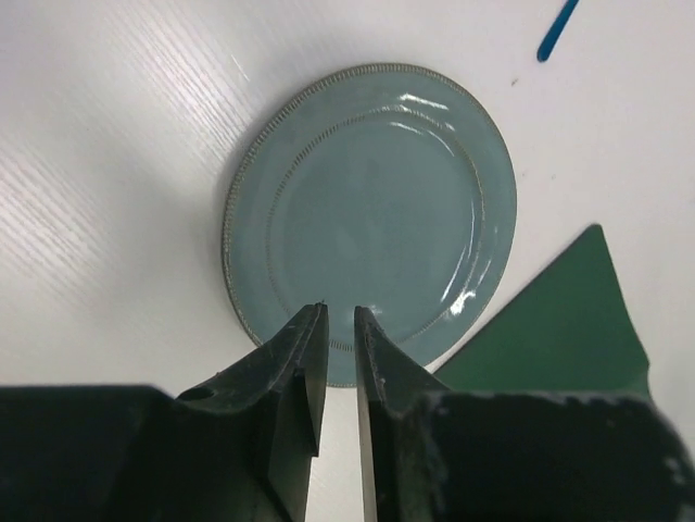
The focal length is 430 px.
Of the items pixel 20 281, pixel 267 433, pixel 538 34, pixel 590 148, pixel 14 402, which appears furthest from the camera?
pixel 590 148

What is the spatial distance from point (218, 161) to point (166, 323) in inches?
4.14

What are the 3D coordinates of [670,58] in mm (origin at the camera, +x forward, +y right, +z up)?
(377, 286, 185)

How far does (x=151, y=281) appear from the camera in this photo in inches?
9.93

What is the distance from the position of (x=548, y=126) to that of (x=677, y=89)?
0.161 m

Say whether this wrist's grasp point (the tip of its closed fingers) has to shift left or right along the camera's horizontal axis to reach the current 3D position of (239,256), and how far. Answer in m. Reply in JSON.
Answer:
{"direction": "left", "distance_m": 0.063}

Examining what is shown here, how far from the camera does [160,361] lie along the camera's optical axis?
0.269 metres

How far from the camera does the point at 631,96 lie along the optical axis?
14.61 inches

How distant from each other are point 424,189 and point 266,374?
242 mm

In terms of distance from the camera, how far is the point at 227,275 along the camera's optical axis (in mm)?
253

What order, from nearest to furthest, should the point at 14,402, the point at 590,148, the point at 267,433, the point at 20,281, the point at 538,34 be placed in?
1. the point at 14,402
2. the point at 267,433
3. the point at 20,281
4. the point at 538,34
5. the point at 590,148

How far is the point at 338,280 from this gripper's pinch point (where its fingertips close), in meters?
0.148

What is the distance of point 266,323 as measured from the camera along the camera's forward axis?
275 millimetres

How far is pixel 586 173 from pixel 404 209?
192mm

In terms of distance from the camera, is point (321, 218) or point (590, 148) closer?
point (321, 218)

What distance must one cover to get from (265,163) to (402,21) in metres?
0.127

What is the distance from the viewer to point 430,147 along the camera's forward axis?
295mm

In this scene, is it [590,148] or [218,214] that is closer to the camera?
[218,214]

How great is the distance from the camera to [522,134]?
0.334 meters

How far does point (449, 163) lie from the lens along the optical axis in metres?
0.305

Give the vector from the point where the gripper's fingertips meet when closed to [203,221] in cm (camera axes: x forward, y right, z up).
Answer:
(10.4, -8.4, 4.2)

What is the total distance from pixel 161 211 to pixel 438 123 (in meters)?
0.185

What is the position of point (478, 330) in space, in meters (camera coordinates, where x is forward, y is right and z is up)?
(0.378, 0.112, -0.058)

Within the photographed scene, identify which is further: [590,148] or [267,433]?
[590,148]

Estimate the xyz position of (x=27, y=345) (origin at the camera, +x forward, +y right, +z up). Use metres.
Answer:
(0.235, -0.182, -0.045)

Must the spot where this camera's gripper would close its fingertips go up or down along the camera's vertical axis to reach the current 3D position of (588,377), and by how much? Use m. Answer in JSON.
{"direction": "down", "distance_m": 0.111}

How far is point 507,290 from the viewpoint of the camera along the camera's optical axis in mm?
379
